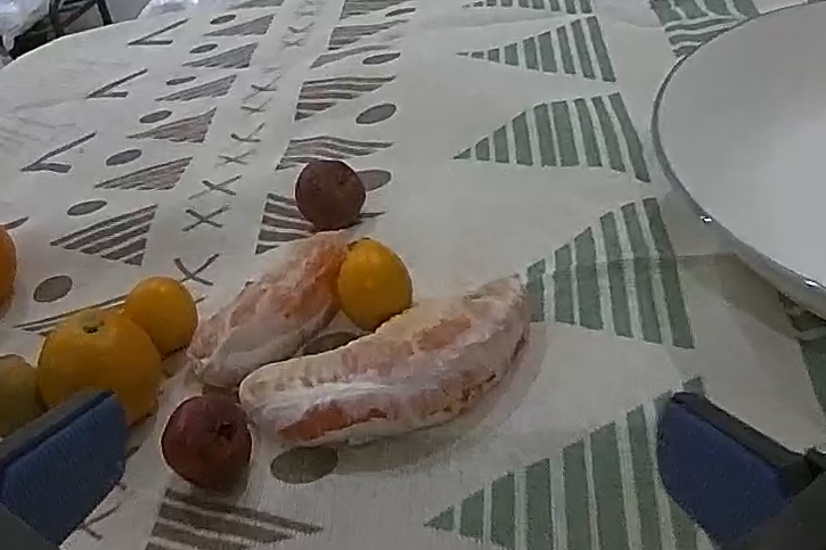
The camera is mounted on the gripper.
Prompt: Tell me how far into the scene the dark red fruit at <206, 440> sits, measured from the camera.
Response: around 21.4 centimeters

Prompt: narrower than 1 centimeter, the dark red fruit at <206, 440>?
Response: nope

